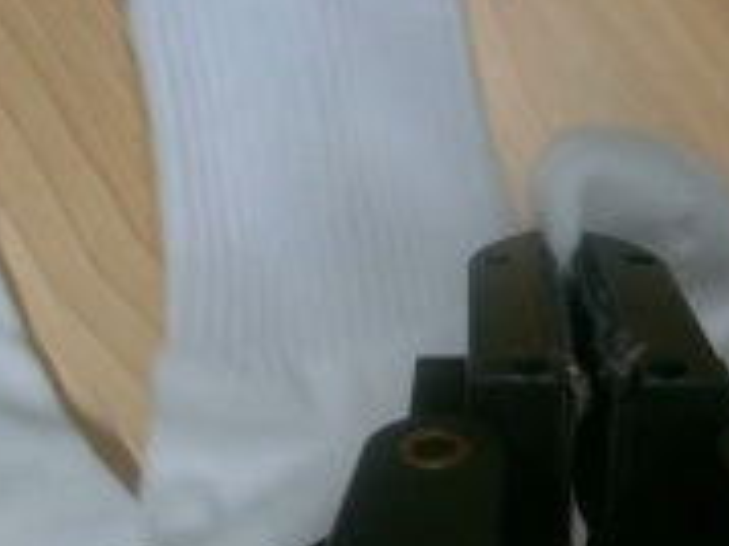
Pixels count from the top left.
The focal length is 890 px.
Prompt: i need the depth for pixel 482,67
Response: Roughly 19.3 cm from the viewpoint.

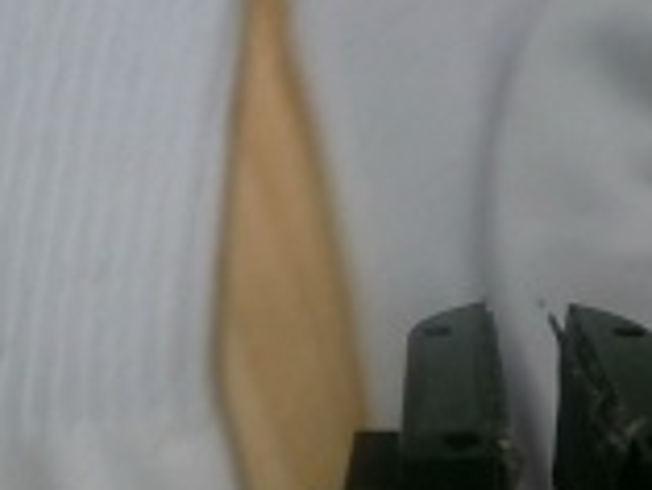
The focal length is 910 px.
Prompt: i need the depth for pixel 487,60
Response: Roughly 13.8 cm from the viewpoint.

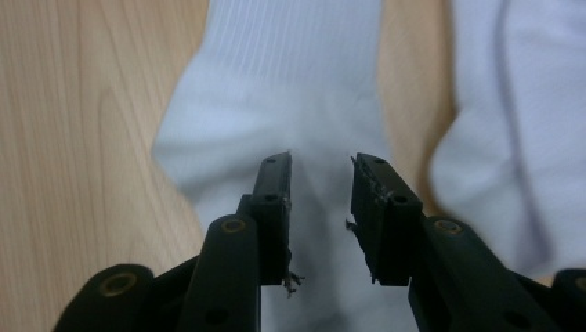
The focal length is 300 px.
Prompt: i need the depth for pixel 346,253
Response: Roughly 9.7 cm from the viewpoint.

